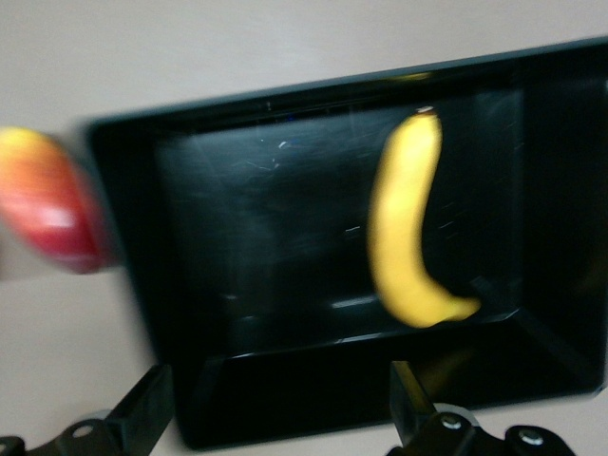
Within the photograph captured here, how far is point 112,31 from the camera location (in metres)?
0.279

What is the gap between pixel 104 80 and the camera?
289 millimetres

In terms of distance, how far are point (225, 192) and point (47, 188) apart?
129 mm

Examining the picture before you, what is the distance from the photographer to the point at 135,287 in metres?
0.238

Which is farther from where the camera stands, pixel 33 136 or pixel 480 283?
pixel 480 283

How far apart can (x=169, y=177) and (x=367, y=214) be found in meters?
0.172

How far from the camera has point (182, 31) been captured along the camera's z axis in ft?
0.921

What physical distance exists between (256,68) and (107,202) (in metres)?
0.153

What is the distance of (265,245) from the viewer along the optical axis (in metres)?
0.330

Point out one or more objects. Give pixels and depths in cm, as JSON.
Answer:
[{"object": "banana", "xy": [405, 233], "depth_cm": 28.9}, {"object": "box", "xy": [143, 246], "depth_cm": 25.7}]

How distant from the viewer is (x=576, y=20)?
0.936 feet

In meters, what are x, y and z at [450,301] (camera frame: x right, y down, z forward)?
(0.127, 0.062, 0.325)

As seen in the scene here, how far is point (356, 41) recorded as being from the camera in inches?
11.24

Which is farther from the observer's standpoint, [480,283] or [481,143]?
[480,283]

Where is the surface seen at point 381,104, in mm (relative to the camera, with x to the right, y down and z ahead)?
(60, -103, 297)

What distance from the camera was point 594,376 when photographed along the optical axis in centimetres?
26.7

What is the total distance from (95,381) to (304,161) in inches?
11.91

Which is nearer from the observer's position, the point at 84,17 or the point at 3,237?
the point at 84,17
